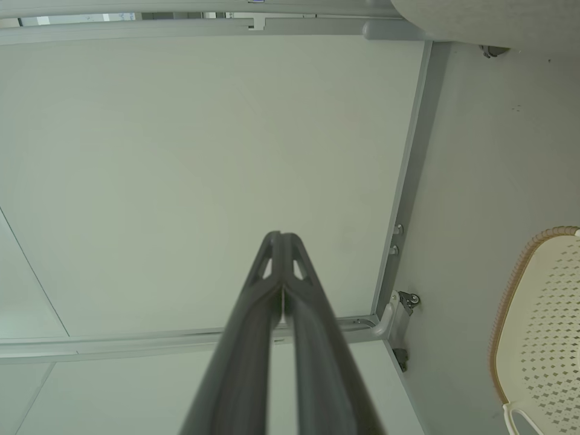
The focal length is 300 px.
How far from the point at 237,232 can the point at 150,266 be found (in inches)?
12.38

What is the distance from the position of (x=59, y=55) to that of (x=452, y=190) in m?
1.003

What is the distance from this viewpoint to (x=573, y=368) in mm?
449

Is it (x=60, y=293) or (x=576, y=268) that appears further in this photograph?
(x=60, y=293)

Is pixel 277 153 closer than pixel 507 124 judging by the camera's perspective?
No

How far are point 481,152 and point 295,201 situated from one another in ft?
1.546

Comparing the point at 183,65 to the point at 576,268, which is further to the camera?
the point at 183,65

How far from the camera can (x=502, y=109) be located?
1.967 feet

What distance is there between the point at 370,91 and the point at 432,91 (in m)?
0.178

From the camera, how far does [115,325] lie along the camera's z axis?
103.9 cm

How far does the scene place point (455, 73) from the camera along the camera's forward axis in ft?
2.375

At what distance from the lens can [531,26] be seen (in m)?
0.216

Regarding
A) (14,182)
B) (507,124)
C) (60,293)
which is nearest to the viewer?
(507,124)

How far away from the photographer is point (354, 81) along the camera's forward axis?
739mm

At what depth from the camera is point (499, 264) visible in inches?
24.70

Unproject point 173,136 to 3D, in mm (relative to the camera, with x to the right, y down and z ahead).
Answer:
(-308, -211, 750)

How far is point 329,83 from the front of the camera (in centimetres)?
73.4

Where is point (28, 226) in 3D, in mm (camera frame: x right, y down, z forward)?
(-783, 28, 814)

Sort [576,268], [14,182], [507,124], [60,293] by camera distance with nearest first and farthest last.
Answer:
[576,268], [507,124], [14,182], [60,293]

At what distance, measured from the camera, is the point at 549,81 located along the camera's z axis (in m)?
0.498

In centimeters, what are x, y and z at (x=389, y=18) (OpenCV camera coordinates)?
(22.6, -45.3, 67.0)

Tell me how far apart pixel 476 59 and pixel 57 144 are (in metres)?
1.034

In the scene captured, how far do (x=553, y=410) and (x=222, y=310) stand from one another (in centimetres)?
89.0
